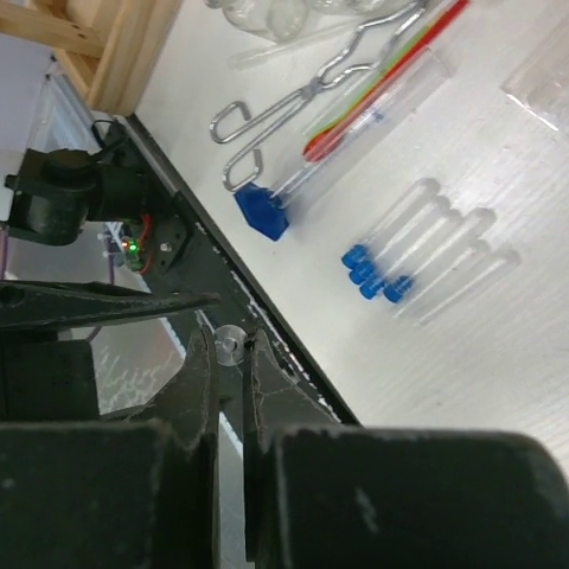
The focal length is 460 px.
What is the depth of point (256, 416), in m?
0.08
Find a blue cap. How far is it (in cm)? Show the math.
Position in the image: (400, 287)
Opposite edges: (388, 299), (410, 277)
Apparent size = √((410 − 388)² + (299 − 277)²) = 31 px
Physical size ≈ 2.1 cm
Distance from the camera = focal length × physical size / apparent size = 460 × 2.1 / 31 = 31.2 cm
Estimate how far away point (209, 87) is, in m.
0.45
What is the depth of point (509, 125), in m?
0.27
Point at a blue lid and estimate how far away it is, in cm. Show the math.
Position in the image: (262, 210)
Opposite edges: (237, 191), (286, 229)
Apparent size = √((286 − 237)² + (229 − 191)²) = 62 px
Physical size ≈ 5.1 cm
Distance from the camera = focal length × physical size / apparent size = 460 × 5.1 / 62 = 37.8 cm
